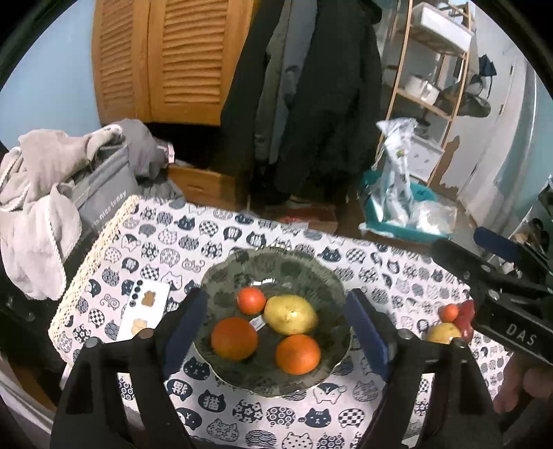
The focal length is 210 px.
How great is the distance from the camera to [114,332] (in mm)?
255

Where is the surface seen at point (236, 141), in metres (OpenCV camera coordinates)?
(-0.115, -0.272, 0.585)

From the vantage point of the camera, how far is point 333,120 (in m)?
0.482

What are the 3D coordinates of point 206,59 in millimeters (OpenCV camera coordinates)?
(-214, -543, 472)

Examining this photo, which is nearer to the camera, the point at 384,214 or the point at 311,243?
the point at 311,243

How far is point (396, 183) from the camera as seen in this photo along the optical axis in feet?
1.829

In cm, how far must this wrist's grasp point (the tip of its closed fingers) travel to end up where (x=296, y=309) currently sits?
17.3

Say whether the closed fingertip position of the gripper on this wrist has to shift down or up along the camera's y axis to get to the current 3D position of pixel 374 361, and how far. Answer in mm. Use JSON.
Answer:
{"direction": "down", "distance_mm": 20}

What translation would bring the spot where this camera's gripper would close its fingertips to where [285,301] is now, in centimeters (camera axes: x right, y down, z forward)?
(1.5, 6.4, 16.5)

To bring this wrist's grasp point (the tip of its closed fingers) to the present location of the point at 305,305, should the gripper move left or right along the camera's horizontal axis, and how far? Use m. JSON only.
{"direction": "right", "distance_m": 0.045}

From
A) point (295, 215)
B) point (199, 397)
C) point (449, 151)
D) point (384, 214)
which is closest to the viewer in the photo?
point (199, 397)

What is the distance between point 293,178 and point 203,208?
277 millimetres

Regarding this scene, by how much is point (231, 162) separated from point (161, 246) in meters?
0.363

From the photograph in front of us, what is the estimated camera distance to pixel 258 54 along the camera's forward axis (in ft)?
1.354

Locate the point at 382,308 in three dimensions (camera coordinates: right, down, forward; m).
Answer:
(0.194, 0.137, 0.331)

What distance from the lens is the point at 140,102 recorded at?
1.939ft

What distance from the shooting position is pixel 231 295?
355mm

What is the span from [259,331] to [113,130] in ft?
2.245

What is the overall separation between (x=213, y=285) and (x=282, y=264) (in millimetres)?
133

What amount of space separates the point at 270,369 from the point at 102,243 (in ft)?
1.353

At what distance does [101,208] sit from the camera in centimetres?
36.5

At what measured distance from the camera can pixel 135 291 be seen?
30.9cm

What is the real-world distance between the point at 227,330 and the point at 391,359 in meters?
0.243

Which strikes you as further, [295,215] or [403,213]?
[295,215]

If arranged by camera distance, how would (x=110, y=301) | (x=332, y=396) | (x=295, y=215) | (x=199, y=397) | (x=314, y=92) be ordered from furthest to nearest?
(x=295, y=215) → (x=314, y=92) → (x=110, y=301) → (x=332, y=396) → (x=199, y=397)

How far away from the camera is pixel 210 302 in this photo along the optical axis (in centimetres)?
34.0

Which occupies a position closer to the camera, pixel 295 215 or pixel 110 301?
pixel 110 301
